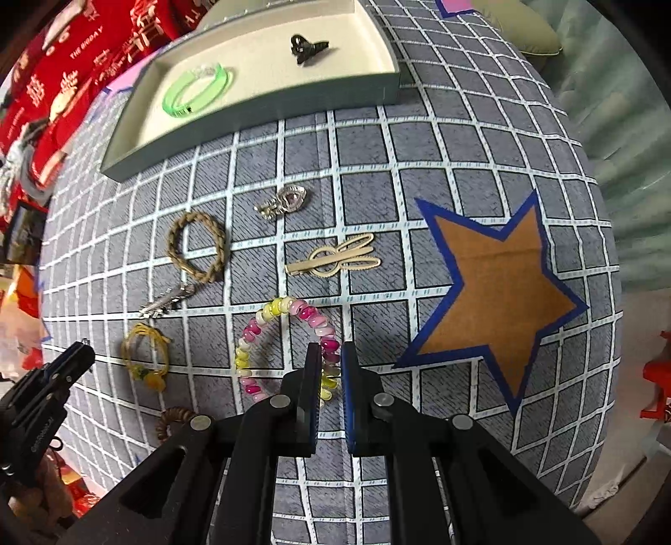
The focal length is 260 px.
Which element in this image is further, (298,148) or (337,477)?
(298,148)

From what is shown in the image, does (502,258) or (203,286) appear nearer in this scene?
(502,258)

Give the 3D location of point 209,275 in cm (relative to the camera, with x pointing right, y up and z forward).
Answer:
(-8.1, 0.8, 16.1)

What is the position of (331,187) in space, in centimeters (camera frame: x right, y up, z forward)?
(0.1, 6.4, 15.9)

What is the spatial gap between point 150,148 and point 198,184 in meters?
0.061

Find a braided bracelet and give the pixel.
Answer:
(197, 247)

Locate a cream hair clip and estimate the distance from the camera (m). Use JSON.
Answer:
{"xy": [336, 260], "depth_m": 0.152}

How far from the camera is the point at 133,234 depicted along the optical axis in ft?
0.594

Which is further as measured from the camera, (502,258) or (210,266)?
(210,266)

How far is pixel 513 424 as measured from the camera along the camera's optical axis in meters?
0.127

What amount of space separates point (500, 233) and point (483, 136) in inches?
3.22

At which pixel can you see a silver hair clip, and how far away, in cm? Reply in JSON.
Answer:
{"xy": [168, 304], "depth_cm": 16.7}

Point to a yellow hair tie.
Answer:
(147, 356)

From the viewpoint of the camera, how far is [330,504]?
0.138 m

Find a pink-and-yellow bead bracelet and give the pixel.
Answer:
[269, 313]

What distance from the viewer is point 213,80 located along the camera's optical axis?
7.32 inches

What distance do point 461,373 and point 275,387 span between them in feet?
0.382

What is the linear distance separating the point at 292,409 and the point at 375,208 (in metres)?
0.124

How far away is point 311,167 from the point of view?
0.531 ft

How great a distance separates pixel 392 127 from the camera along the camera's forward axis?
15.7cm

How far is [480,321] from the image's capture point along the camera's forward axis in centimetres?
13.9

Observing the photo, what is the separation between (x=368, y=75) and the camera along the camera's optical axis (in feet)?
0.404
